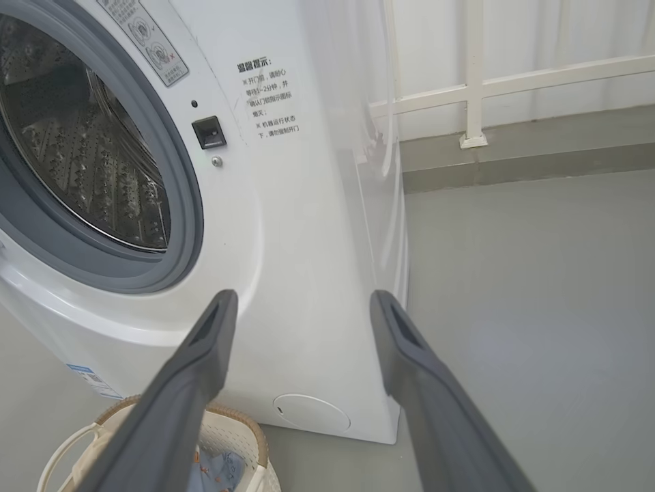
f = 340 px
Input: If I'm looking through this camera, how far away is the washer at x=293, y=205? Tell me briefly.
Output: The depth of the washer at x=293, y=205 is 236 mm.
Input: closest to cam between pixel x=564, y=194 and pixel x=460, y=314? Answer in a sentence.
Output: Of pixel x=564, y=194 and pixel x=460, y=314, the camera is closer to pixel x=460, y=314.
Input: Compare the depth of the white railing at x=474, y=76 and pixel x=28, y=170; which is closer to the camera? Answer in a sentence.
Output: Comparing the white railing at x=474, y=76 and pixel x=28, y=170, the smaller distance from the camera belongs to pixel x=28, y=170.
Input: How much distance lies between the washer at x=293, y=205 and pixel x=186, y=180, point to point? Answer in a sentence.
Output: Measured in 3D, the distance from the washer at x=293, y=205 to pixel x=186, y=180 is 99 mm.
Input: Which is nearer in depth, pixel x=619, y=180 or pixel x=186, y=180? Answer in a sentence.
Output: Weighing pixel x=619, y=180 against pixel x=186, y=180 for camera distance, the nearer is pixel x=186, y=180.
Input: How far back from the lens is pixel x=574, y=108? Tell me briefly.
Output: The camera sees pixel x=574, y=108 at a depth of 954 mm.
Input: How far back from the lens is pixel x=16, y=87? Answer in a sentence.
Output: Relative to the camera, pixel x=16, y=87 sits at a depth of 394 mm.
